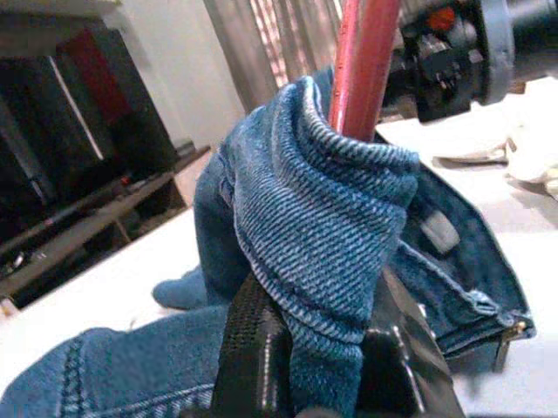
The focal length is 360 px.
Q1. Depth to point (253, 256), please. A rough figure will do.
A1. That's 64 mm.

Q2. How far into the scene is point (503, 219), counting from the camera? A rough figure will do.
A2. Maybe 337 mm.

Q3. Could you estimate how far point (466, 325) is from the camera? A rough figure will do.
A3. Somewhere near 182 mm.

